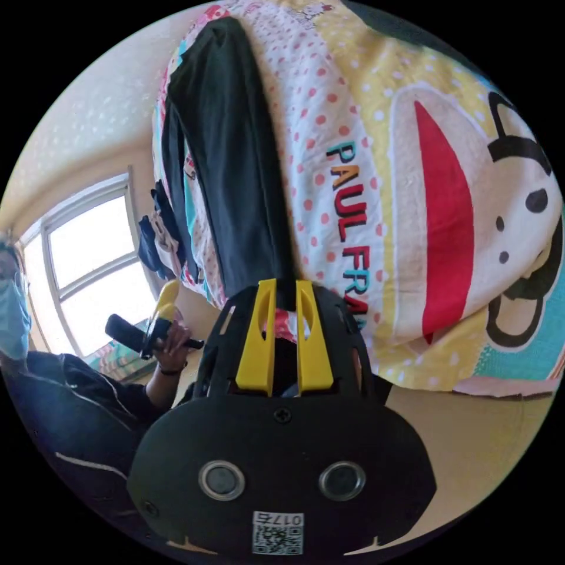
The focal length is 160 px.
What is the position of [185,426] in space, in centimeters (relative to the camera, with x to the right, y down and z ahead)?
(-3.2, 4.5, 3.8)

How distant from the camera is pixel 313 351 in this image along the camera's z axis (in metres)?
0.07

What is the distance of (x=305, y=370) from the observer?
2.55 inches

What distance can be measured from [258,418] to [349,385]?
0.125ft

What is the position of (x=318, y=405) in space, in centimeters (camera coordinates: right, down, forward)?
(1.2, 3.8, 4.7)

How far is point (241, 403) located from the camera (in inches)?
1.89

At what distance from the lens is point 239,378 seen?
0.06 m

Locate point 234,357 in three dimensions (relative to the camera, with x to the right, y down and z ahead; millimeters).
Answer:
(-21, 30, 70)

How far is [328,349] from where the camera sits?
0.07m

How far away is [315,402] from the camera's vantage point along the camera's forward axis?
0.159 feet

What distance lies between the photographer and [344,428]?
40mm

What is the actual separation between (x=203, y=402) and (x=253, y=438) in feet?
0.07

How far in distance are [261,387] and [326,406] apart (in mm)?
27

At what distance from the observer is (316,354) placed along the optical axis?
0.232ft

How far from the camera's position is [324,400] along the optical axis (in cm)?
4.9

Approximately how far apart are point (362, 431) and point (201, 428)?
0.172 ft
